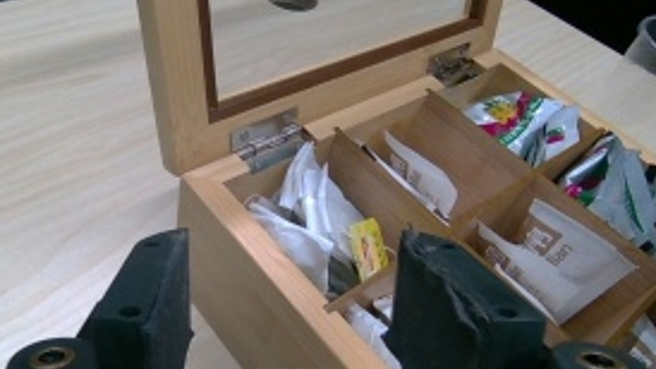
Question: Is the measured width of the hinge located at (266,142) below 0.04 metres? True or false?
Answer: true

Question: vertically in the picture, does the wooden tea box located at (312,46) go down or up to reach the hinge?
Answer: down

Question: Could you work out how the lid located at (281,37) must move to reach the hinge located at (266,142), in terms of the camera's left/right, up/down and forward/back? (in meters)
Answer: 0.006 metres to the left / 0.046 metres down / 0.003 metres forward

